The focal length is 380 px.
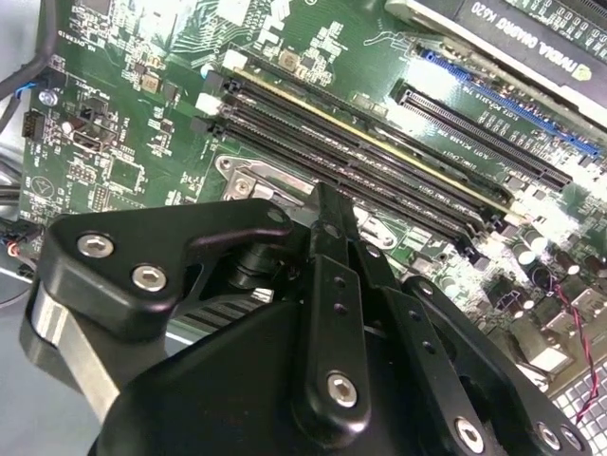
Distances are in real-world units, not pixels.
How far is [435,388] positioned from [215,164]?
14.7 cm

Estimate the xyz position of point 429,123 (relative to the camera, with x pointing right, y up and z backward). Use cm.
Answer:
(5.9, 4.7, -17.3)

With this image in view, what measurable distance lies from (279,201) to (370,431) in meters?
0.137

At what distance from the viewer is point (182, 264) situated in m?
0.080

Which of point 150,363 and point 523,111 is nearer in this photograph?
point 150,363

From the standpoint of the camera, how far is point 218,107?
0.159 metres

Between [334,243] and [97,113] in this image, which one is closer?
[334,243]

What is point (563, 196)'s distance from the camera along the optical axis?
0.186 m

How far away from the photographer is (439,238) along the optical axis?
7.97 inches

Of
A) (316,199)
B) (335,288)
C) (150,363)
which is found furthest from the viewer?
(316,199)

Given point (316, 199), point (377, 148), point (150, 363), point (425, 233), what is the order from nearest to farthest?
point (150, 363), point (316, 199), point (377, 148), point (425, 233)

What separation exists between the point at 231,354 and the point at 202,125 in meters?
0.116

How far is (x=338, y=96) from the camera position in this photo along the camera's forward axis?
6.67 inches

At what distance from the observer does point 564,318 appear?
203 mm

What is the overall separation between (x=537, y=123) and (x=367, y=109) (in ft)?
0.256

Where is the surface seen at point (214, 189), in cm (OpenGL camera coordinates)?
(-4.5, 1.9, -19.6)

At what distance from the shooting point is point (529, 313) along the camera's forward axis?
0.221 meters

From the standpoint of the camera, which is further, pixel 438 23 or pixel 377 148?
pixel 377 148

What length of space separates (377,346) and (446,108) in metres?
0.114

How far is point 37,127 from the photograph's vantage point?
0.181 meters

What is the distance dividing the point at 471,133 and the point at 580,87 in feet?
0.223

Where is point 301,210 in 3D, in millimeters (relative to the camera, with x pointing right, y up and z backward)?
(0, 6, -143)

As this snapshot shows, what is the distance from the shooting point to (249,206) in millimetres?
112
